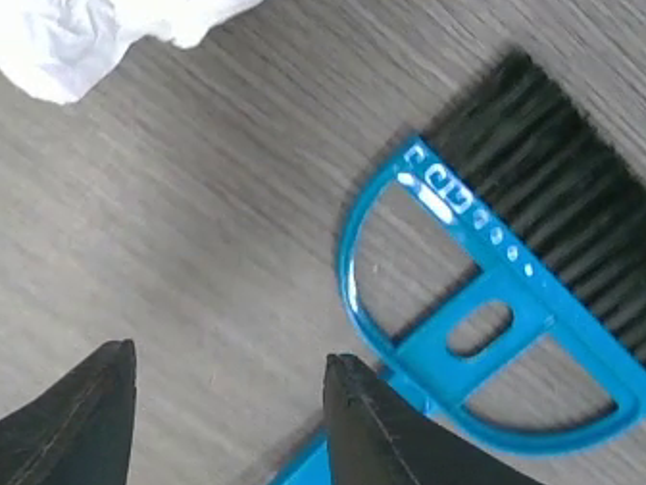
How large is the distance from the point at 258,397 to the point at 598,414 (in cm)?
10.0

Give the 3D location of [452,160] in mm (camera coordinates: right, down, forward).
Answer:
(33, -21, 199)

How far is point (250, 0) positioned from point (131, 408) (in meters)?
0.090

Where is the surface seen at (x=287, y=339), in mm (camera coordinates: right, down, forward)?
(-10, 28, 212)

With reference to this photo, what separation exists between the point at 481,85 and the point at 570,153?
0.029 meters

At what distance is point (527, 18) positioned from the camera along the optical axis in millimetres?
190

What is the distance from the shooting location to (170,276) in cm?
20.3

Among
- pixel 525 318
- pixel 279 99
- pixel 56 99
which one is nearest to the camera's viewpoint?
pixel 56 99

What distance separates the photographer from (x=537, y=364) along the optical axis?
222 mm

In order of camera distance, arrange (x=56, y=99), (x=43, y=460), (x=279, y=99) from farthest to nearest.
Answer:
1. (x=279, y=99)
2. (x=56, y=99)
3. (x=43, y=460)

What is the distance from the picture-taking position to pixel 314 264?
0.676 feet

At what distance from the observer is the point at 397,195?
0.661 feet

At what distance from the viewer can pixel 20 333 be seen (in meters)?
0.205

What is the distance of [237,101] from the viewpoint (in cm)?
19.0

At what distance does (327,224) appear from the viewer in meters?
0.203

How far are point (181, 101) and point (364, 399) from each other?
10.6 centimetres

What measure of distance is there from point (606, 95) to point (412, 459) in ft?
0.457

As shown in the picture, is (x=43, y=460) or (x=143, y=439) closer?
(x=43, y=460)

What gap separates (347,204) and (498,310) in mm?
53

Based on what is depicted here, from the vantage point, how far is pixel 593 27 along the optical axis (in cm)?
19.2

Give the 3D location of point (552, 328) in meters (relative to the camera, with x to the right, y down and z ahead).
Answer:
(0.063, 0.024, 0.215)

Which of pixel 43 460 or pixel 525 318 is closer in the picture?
pixel 43 460

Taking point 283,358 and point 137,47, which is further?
point 283,358
